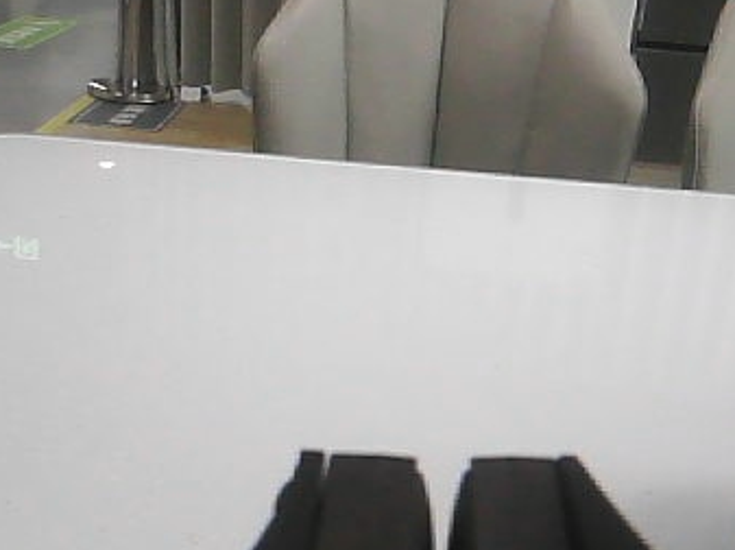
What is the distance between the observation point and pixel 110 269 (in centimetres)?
66.6

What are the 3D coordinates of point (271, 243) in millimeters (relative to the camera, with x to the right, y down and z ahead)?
(-64, -21, 728)

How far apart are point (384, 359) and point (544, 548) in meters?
0.484

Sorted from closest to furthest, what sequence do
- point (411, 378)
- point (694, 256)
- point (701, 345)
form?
point (411, 378), point (701, 345), point (694, 256)

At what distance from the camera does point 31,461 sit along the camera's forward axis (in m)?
0.471

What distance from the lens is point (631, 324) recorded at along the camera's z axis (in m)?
0.648

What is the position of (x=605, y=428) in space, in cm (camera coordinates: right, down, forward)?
(11.8, 7.7, 52.8)

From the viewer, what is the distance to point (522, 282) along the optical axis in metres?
0.697

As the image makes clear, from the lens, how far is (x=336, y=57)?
1246 millimetres

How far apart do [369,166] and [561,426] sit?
423mm

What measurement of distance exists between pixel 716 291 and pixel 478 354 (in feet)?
0.682

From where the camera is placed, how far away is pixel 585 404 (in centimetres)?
55.1

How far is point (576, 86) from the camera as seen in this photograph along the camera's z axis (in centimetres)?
123.3

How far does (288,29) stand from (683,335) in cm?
70.1

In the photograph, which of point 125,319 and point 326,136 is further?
point 326,136

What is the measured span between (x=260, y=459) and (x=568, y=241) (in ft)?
1.197

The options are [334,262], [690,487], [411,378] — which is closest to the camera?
[690,487]

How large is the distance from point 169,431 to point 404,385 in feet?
0.411

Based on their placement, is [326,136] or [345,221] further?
[326,136]

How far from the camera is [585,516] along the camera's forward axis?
10.2 centimetres

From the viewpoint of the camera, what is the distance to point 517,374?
57.8 cm

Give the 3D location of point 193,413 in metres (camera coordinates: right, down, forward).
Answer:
(-0.082, 0.066, 0.517)

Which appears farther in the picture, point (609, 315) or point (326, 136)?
point (326, 136)
